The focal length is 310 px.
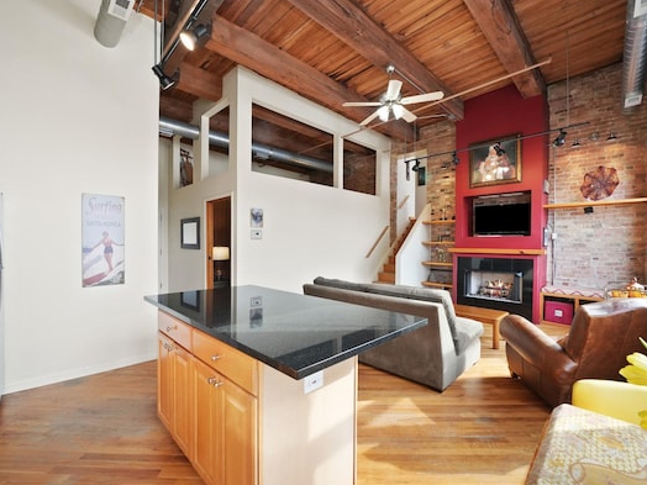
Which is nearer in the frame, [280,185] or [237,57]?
[237,57]

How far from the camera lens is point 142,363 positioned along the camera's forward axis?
3404mm

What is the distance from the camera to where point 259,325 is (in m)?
1.52

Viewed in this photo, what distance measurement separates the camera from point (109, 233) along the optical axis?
3303 millimetres

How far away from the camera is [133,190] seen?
348 centimetres

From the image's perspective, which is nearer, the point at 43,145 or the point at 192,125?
the point at 43,145

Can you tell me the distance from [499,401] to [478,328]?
2.58 feet

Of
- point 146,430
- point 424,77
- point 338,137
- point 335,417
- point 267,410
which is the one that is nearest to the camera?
point 267,410

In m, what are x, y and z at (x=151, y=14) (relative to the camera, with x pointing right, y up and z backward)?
(-1.98, 2.62, -3.53)

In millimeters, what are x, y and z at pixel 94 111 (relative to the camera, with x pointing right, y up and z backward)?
(-2405, 1374, -3215)

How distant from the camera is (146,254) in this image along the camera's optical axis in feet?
11.7

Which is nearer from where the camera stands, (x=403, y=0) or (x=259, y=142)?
(x=403, y=0)

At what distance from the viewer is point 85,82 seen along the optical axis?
3169 millimetres

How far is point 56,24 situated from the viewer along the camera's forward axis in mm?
3027

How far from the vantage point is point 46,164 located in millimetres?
2941

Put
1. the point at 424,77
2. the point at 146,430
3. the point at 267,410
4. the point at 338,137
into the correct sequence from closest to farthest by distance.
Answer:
the point at 267,410 → the point at 146,430 → the point at 424,77 → the point at 338,137

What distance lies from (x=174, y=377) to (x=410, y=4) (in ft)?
13.9

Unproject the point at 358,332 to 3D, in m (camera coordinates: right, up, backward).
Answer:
(0.16, -0.41, -1.42)

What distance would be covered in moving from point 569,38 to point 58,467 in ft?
21.8

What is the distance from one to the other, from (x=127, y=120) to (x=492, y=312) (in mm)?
4927

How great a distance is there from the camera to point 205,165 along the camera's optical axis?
5305mm

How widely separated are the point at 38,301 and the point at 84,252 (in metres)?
0.58

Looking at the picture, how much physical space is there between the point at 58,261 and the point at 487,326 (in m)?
5.54
